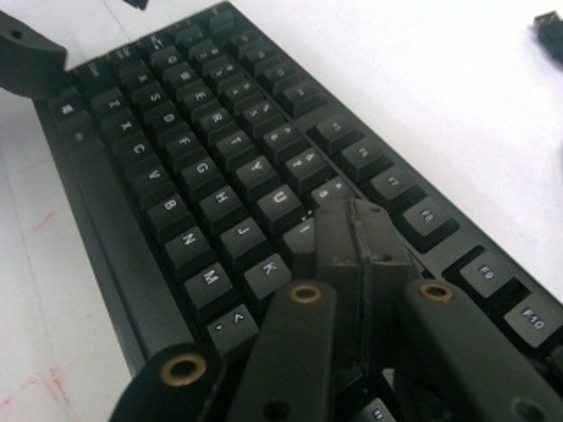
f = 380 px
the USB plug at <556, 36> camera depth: 0.205 metres
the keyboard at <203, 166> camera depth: 0.165 metres
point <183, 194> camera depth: 0.165 metres
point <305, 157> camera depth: 0.159 metres
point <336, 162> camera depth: 0.162 metres
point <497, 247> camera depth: 0.127 metres
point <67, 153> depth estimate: 0.184 metres
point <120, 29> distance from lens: 0.271 metres
